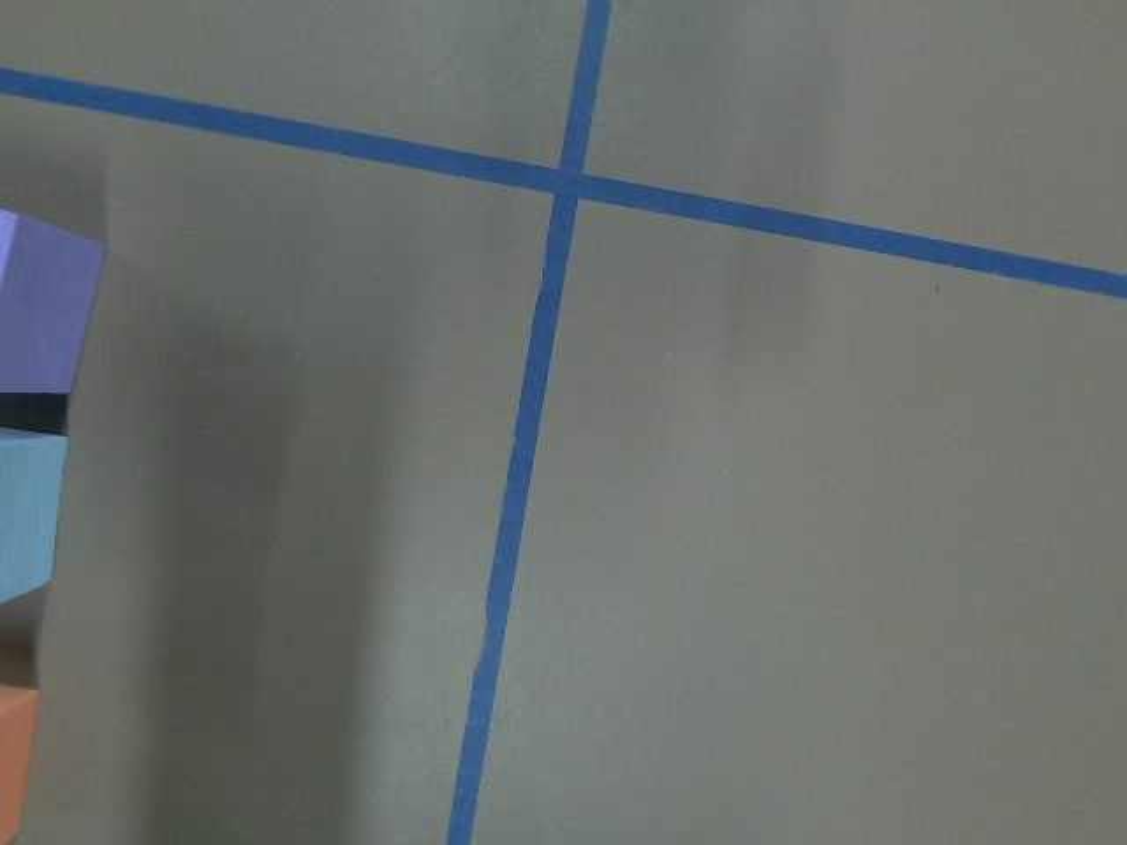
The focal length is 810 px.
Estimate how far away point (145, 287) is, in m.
0.328
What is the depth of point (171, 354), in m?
0.329
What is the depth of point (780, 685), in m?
0.353
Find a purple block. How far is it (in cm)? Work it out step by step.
Pixel: (48, 264)
Edge pixels: (51, 227), (51, 391)
Size in pixels = 391 - 227 = 164 px
Physical size ~ 6.4 cm
Distance from the camera = focal length * physical size / size in pixels = 810 * 6.4 / 164 = 31.6 cm
